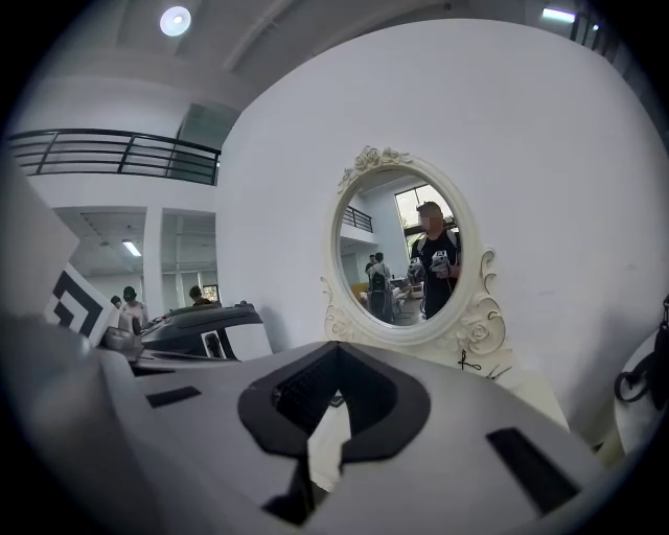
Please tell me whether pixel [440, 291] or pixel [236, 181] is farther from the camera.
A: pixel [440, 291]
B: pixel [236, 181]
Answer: B: pixel [236, 181]
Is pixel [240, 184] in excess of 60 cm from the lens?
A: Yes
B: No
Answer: A: Yes
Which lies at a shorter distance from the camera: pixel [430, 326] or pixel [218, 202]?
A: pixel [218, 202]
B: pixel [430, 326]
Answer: B: pixel [430, 326]
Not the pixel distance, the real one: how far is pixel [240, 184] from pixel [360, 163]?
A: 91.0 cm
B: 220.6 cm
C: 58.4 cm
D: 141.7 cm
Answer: D: 141.7 cm
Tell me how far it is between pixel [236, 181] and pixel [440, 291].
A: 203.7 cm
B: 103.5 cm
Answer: A: 203.7 cm
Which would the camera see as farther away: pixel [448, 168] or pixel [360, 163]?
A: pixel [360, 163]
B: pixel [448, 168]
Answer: A: pixel [360, 163]
